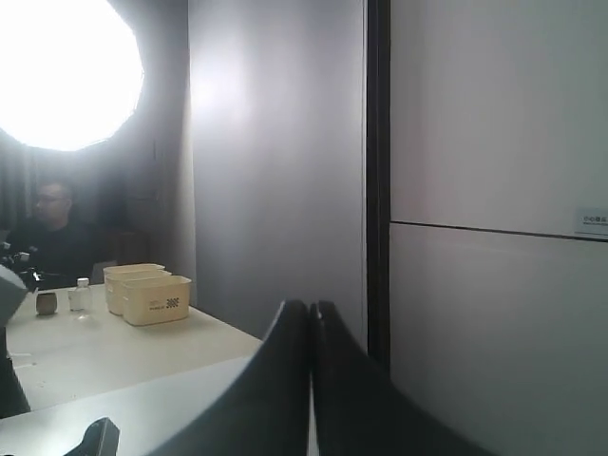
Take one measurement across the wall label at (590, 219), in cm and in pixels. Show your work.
True span ≈ 6.7 cm
Edge pixels: (590, 208), (590, 236)
Span in pixels = 236 − 208 = 28 px
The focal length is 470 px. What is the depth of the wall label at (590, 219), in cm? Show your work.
Distance from the camera = focal length × true span / span in pixels = 470 × 6.7 / 28 = 112.5 cm
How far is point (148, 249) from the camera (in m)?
3.244
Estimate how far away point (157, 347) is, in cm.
153.2
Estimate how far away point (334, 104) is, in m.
1.742
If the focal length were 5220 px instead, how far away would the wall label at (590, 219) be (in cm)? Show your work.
Distance from the camera = focal length × true span / span in pixels = 5220 × 6.7 / 28 = 1249.1 cm
